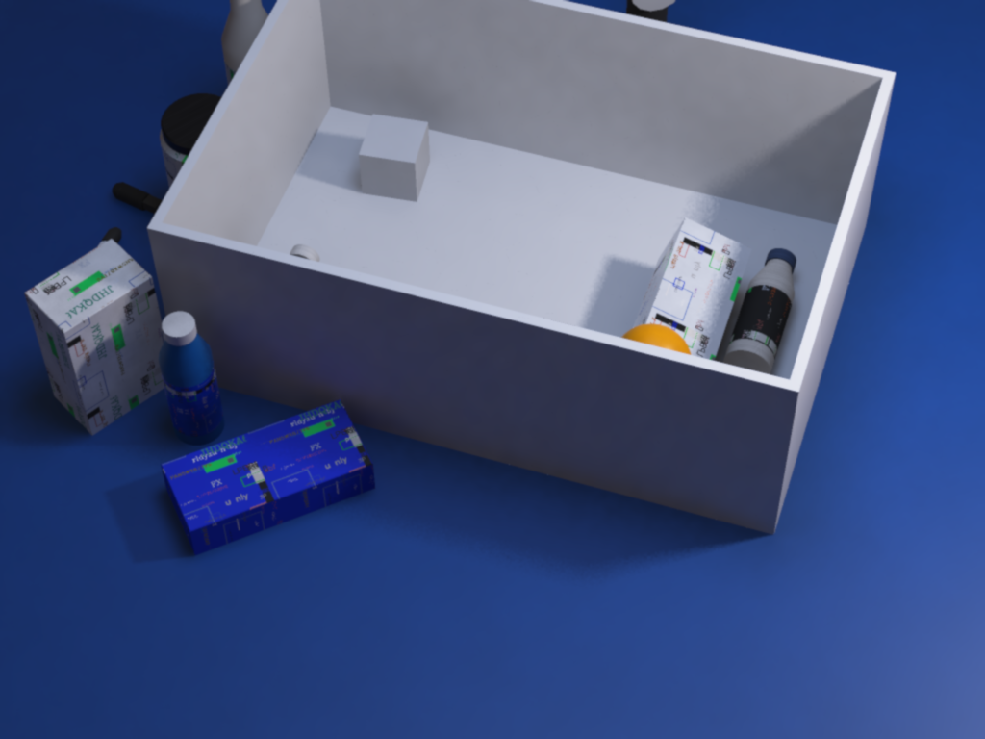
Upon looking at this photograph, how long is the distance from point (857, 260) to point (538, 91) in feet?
1.22

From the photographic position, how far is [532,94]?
2.16 meters

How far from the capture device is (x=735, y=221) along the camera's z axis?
2171 mm

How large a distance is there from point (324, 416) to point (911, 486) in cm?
55.7

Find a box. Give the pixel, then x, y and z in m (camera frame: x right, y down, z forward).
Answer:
(99, 335), at (-0.362, -0.031, 1.928)

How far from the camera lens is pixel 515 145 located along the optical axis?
2233 millimetres

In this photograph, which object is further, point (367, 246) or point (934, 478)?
point (367, 246)

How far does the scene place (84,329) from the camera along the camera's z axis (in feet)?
6.26

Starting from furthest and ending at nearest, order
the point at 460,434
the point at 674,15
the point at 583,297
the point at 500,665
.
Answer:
the point at 674,15, the point at 583,297, the point at 460,434, the point at 500,665

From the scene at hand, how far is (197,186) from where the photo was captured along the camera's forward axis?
1952mm

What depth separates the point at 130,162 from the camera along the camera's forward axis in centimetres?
223.6

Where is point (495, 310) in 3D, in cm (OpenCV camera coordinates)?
(0.3, -5.2, 182.3)

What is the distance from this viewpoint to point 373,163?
7.085 ft

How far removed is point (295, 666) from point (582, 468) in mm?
325

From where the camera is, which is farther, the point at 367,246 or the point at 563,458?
the point at 367,246

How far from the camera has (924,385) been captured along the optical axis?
204.3cm

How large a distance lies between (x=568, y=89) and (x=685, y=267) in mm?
248

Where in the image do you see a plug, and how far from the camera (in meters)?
(136, 197), 2.182 meters

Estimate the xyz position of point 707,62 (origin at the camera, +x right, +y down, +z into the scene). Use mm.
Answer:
(210, -301, 2049)
